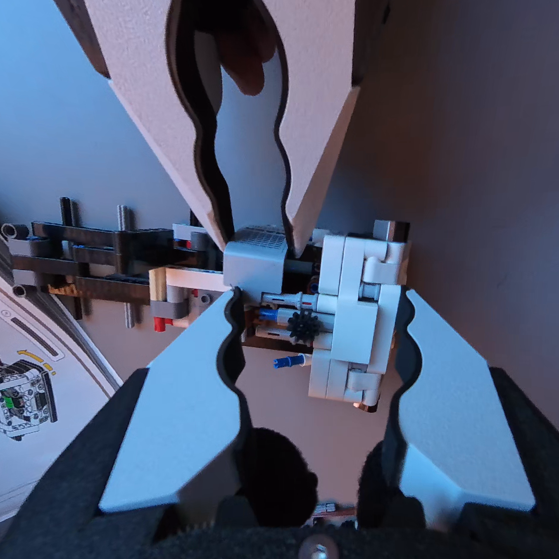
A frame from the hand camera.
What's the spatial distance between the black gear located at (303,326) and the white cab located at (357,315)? Estimated: 0.02 m.
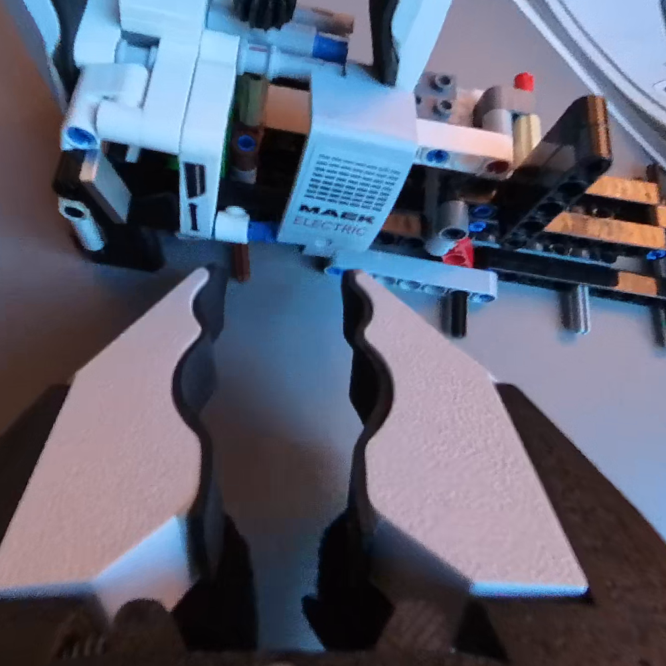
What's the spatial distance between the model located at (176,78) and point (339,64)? Estimated: 0.04 m.
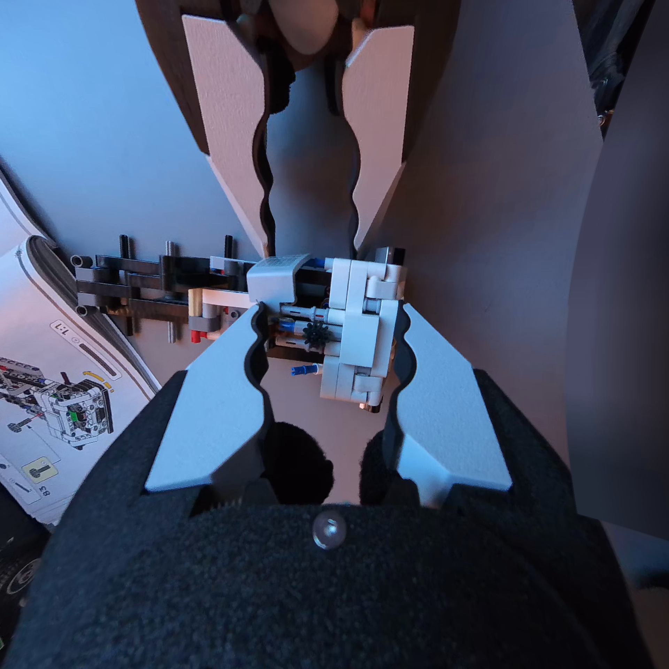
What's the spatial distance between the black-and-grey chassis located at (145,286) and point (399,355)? Estimated: 0.17 m.
